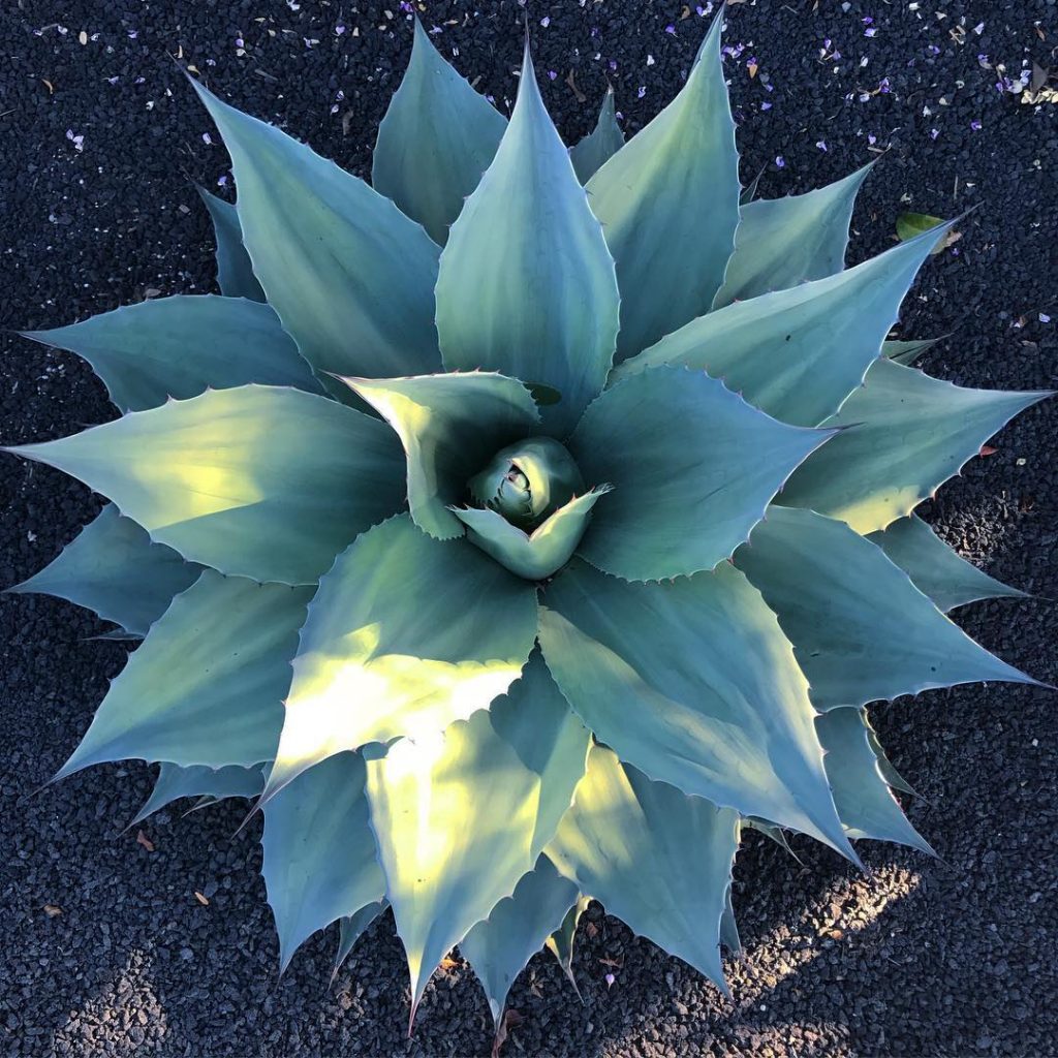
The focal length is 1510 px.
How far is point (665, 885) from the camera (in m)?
1.483
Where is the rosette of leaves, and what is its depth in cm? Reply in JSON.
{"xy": [524, 524], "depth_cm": 136.5}
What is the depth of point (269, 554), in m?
1.385
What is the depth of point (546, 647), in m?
1.405
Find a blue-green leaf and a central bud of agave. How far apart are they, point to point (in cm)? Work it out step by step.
Blue-green leaf: pixel (529, 270), depth: about 135.4 cm
Central bud of agave: pixel (529, 507), depth: about 133.7 cm
Offset across the image: about 21.3 cm
Depth offset = 135.4 - 133.7 = 1.7 cm
Total distance = sqrt(offset across the image^2 + depth offset^2) = sqrt(21.3^2 + 1.7^2) = 21.4 cm
